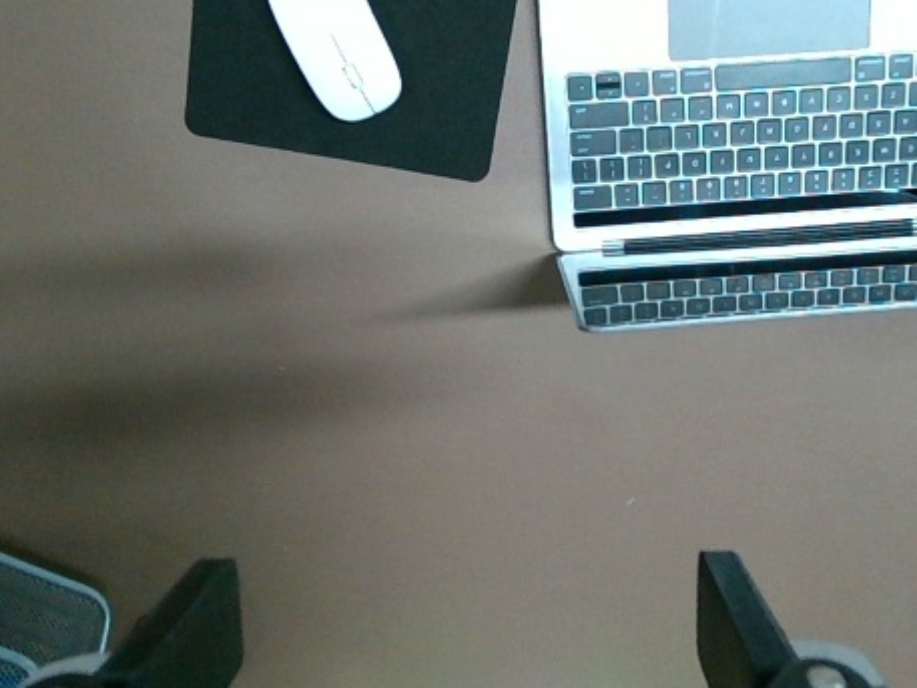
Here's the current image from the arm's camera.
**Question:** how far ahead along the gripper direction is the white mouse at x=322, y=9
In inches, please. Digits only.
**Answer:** 13.3

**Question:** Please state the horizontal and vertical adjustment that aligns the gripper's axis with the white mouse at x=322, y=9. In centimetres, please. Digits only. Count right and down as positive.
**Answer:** -11.5, -20.2

